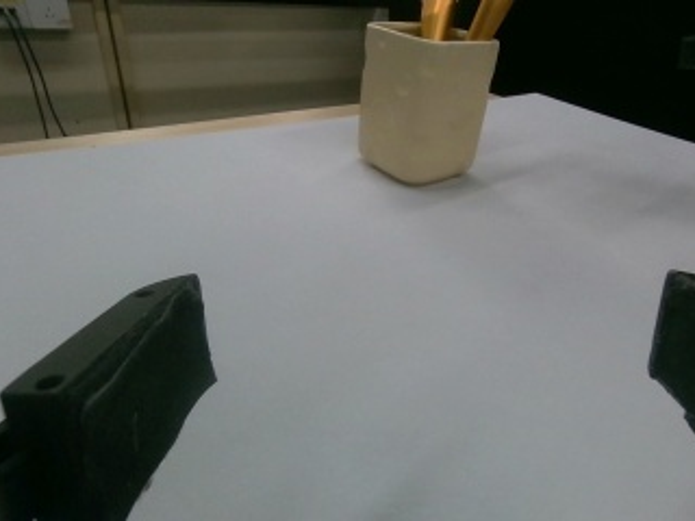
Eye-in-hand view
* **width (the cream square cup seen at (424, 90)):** 9.7 cm
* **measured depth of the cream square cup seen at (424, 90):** 33.0 cm
